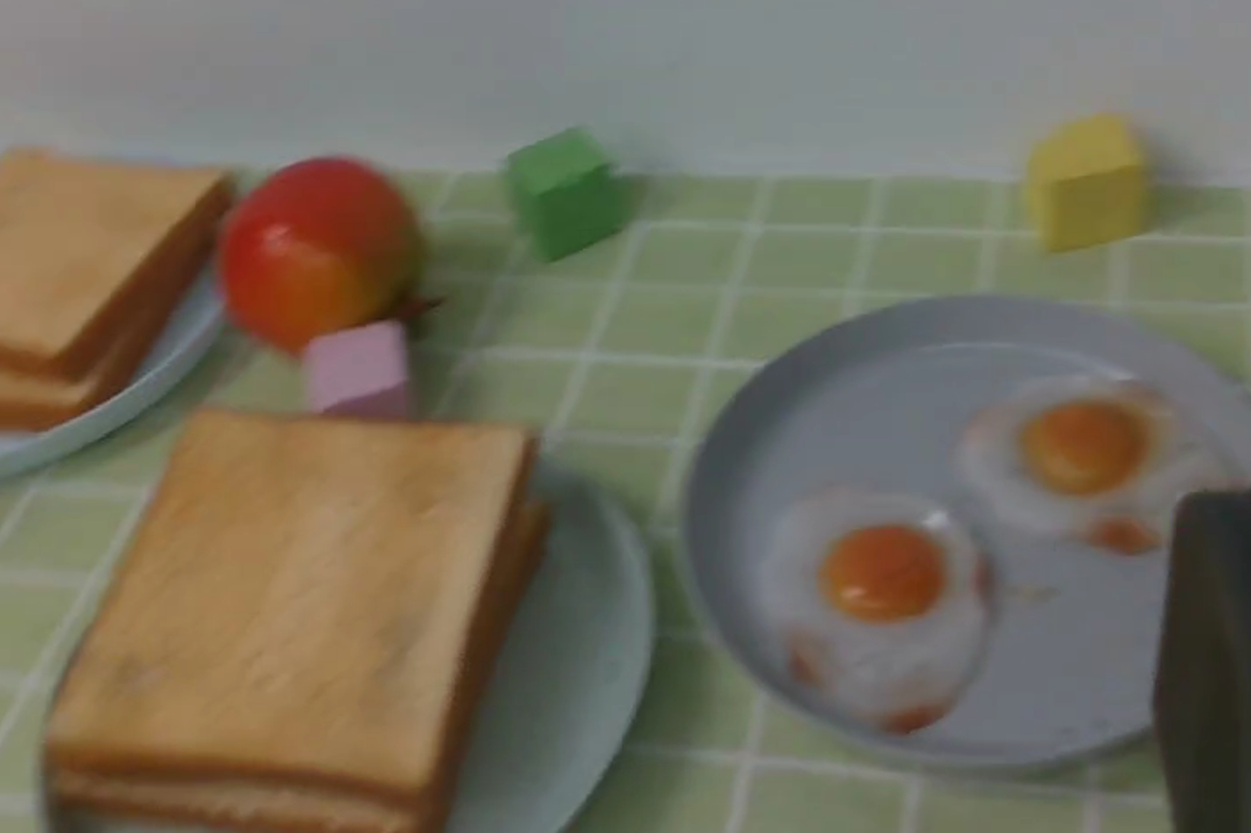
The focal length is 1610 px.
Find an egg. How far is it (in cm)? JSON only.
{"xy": [871, 572], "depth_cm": 49.6}
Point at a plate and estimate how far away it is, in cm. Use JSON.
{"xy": [562, 697], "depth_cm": 49.1}
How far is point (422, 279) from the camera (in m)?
0.625
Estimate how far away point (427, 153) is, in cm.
73.0
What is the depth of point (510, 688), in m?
0.497
